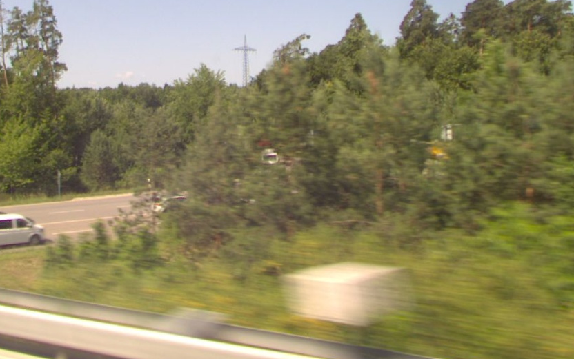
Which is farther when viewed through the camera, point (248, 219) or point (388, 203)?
point (388, 203)

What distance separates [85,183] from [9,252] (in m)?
35.5

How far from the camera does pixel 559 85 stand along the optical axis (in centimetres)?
2271

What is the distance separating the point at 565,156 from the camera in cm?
2420

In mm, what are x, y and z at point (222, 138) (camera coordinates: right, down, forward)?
(-2628, -1577, 27385)

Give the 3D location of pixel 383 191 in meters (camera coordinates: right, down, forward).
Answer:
(3.46, 0.40, 26.27)

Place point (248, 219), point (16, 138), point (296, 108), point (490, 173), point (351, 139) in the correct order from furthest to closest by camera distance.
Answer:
point (16, 138) > point (351, 139) > point (490, 173) > point (248, 219) > point (296, 108)

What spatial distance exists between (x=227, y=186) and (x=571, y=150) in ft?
34.7

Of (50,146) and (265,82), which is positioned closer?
(265,82)

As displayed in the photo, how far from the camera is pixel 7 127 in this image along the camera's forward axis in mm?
67993

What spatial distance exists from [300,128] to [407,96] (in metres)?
4.33

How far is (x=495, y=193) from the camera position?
2503 cm

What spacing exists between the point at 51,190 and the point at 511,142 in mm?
56063

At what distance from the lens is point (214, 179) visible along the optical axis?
77.0 feet

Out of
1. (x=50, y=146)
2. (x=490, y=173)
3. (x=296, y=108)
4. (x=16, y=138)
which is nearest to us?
(x=296, y=108)

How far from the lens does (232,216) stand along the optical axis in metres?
23.9

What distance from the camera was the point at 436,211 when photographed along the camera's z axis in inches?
946

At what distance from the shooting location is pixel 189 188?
2725 centimetres

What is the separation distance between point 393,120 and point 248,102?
5.04 metres

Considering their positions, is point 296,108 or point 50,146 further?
point 50,146

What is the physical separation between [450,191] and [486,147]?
5.84 ft

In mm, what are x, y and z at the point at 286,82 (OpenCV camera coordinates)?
(-43, -3186, 23336)

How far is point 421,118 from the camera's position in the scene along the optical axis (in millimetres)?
24559
